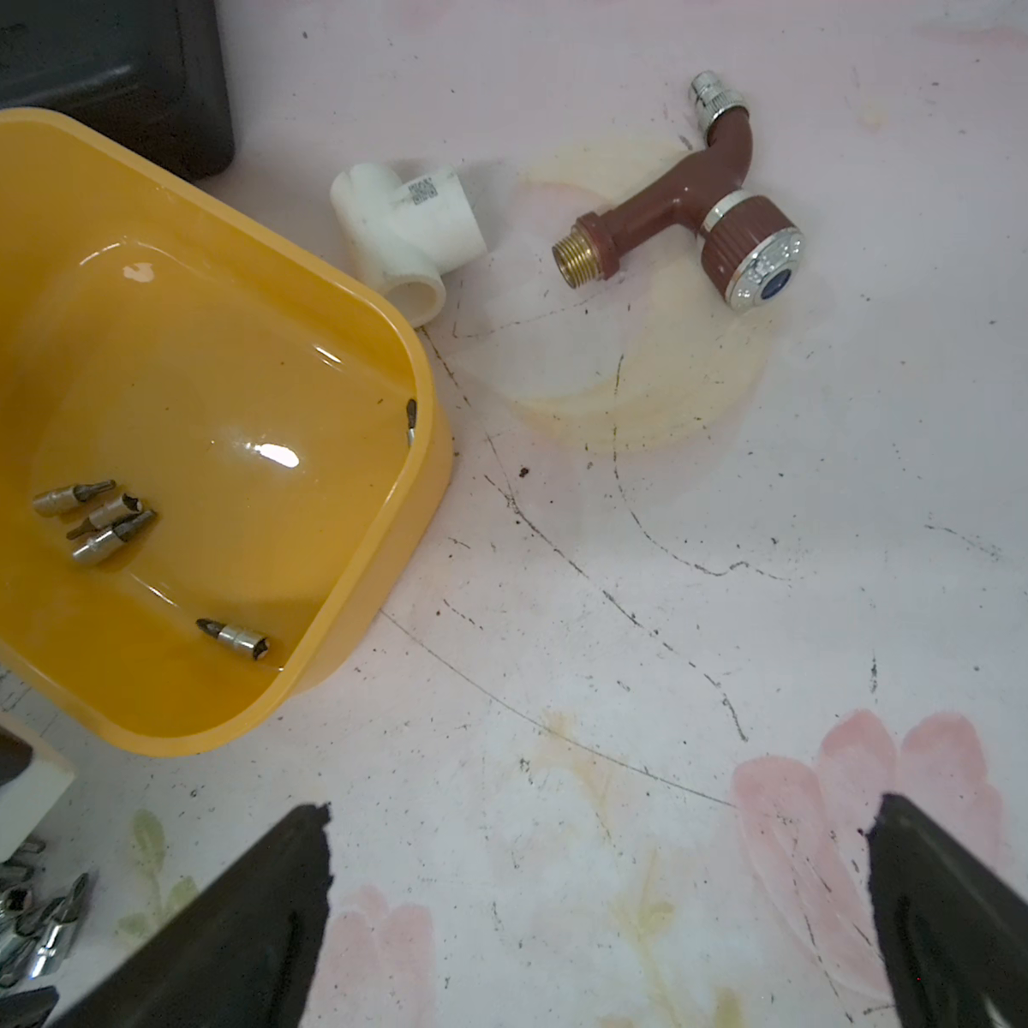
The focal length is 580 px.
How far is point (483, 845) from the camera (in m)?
0.234
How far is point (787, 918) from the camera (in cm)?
22.3
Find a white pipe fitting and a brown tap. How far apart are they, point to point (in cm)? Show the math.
White pipe fitting: pixel (409, 226), depth ≈ 24.5 cm
Brown tap: pixel (700, 198), depth ≈ 25.0 cm
Difference in the image plane ≈ 12.5 cm
Depth difference = 25.0 − 24.5 = 0.5 cm
Total distance = √(difference in the image plane² + depth difference²) = √(12.5² + 0.5²) = 12.5 cm
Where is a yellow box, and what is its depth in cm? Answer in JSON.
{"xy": [55, 323], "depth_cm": 28.1}
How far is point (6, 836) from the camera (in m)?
0.157
